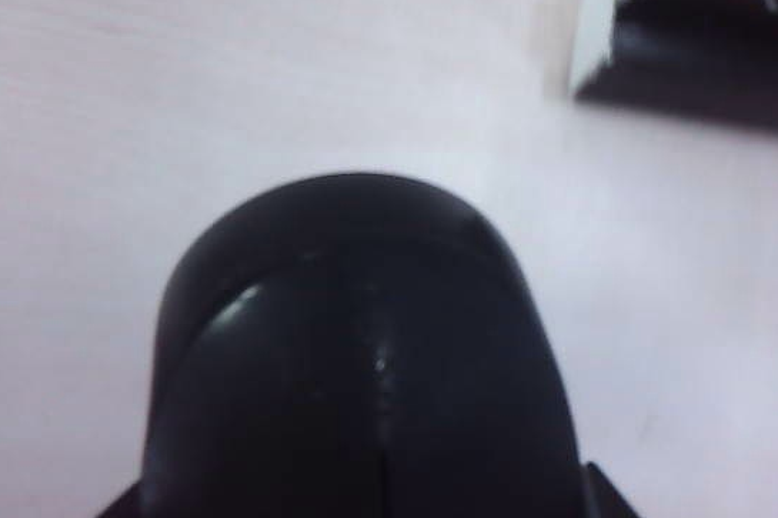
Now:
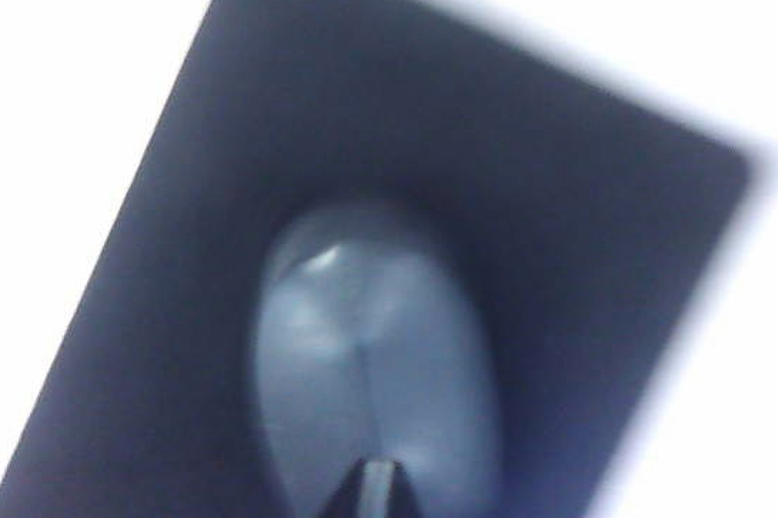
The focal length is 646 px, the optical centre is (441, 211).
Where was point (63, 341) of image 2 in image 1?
out of view
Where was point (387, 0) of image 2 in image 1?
out of view
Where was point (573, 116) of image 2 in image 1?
out of view
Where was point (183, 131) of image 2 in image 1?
out of view
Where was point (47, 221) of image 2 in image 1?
out of view
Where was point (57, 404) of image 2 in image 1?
out of view
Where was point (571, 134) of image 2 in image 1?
out of view
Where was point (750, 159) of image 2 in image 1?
out of view
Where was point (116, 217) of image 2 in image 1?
out of view
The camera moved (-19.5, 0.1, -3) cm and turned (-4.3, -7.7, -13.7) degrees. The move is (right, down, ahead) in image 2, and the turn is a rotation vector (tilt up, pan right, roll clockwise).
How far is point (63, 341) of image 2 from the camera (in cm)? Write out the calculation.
Match in image 1: out of view, so can't triangulate
Depth by eye ≈ 20.2 cm
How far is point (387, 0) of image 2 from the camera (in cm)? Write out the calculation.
Match in image 1: out of view, so can't triangulate
Depth by eye ≈ 19.2 cm
